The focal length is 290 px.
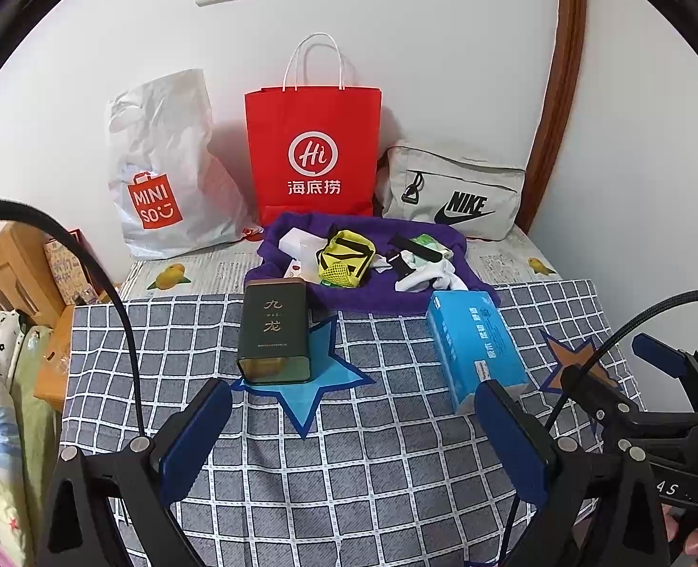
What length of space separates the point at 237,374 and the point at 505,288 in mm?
445

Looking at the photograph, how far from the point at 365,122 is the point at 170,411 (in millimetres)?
515

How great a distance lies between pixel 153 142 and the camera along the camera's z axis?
0.33 meters

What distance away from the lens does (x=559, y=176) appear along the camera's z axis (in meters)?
0.61

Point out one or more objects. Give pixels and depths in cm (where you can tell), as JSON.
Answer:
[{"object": "dark tea tin", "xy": [275, 332], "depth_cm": 31.1}, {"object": "red Haidilao paper bag", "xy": [313, 153], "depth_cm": 47.3}, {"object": "purple cloth", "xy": [373, 296], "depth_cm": 40.0}, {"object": "yellow mesh pouch", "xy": [346, 258]}, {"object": "grey Nike pouch", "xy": [454, 196], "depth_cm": 53.7}, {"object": "Miniso plastic bag", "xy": [167, 172], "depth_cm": 36.4}]

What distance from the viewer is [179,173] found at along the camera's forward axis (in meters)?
0.37

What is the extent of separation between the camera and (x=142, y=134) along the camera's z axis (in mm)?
311

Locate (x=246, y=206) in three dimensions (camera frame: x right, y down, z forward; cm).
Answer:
(-20.4, -15.4, 54.6)

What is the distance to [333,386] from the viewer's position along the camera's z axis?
33.3 cm

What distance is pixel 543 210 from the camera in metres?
0.70

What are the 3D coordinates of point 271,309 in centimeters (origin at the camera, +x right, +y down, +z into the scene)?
(-9.1, 2.9, 33.5)

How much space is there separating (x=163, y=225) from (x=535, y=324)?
64.9 cm

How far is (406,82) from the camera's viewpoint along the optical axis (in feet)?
1.68

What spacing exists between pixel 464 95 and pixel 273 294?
1.990 ft

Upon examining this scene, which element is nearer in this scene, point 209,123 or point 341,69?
point 209,123

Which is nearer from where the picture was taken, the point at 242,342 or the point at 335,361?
the point at 242,342

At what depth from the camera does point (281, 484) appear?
0.24 metres

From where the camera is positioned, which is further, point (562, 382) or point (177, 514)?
point (177, 514)
